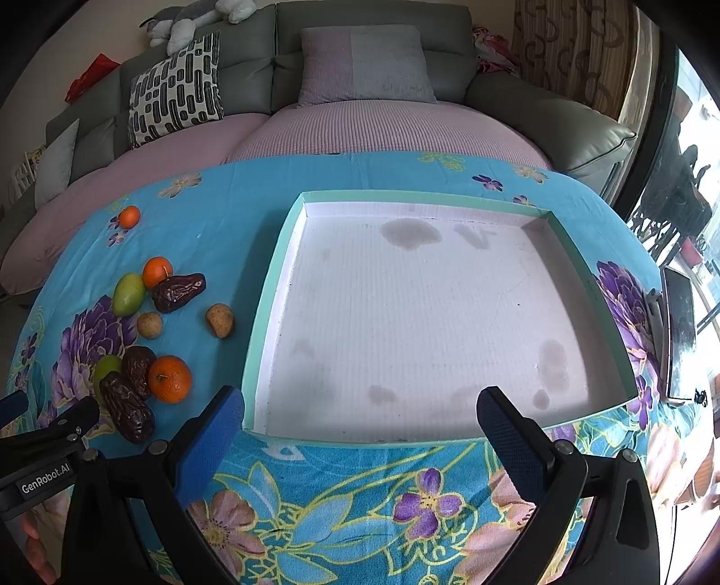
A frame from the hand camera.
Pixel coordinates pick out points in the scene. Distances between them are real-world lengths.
<question>Point (x=330, y=218) and point (x=409, y=532): distance?</question>
<answer>28.9 cm.</answer>
<question>If you measured from the camera, would point (x=436, y=78) or point (x=330, y=218) be closer?</question>
<answer>Point (x=330, y=218).</answer>
<question>Find the depth of point (x=288, y=134).</question>
<answer>48.2 cm.</answer>
<question>Between point (x=296, y=462) and point (x=276, y=426), what's the distance?</question>
<answer>2.8 cm.</answer>
<question>If you measured straight from point (x=288, y=134) to point (x=517, y=182) with a ruler, what would you get?</question>
<answer>45.3 cm.</answer>
<question>Along the viewing direction, how far away is point (x=276, y=426)?</question>
<answer>16.5 cm.</answer>
<question>Please report the distance between the lens and point (x=517, y=182).</question>
<answer>36.1 cm.</answer>
<question>Camera distance of point (x=296, y=462)?</question>
<answer>15.1 cm.</answer>
